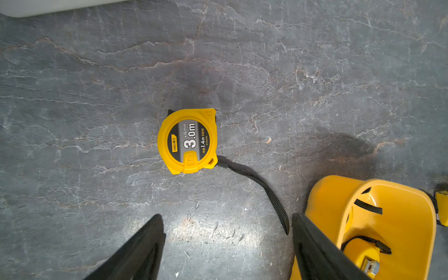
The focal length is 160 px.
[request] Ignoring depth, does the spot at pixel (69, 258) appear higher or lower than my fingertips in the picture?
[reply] lower
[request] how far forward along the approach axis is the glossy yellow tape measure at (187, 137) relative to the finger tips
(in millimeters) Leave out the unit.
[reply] 72
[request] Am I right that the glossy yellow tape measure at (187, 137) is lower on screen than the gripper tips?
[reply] no
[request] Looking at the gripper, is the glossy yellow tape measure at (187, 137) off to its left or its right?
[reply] left
